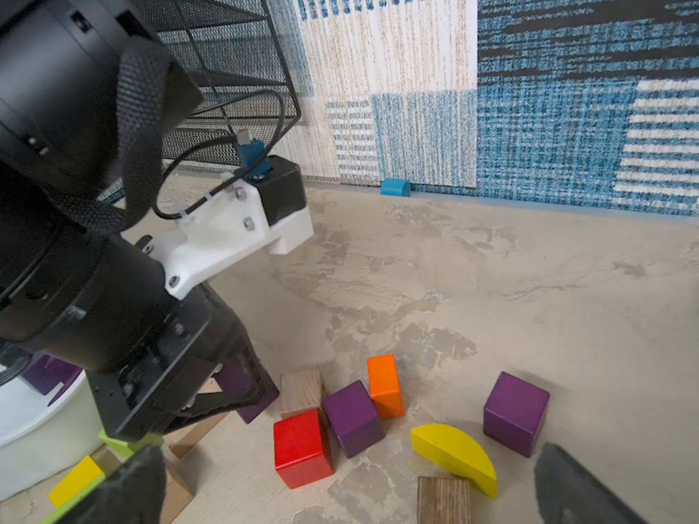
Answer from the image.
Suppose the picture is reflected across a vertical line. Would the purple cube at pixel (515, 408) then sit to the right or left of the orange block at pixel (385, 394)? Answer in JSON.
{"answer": "left"}
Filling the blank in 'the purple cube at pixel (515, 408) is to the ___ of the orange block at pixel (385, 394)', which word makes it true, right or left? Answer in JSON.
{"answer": "right"}
